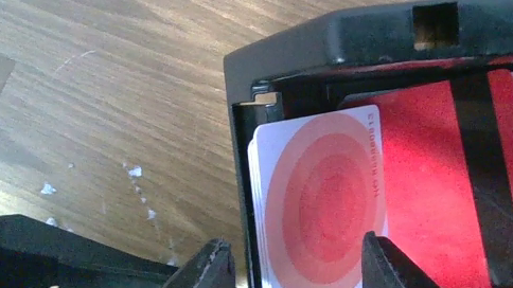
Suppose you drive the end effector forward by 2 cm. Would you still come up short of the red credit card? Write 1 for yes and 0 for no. 1
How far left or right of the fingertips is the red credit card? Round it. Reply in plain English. The arm's lateral step to align the jaws with the red credit card is 5 cm right.
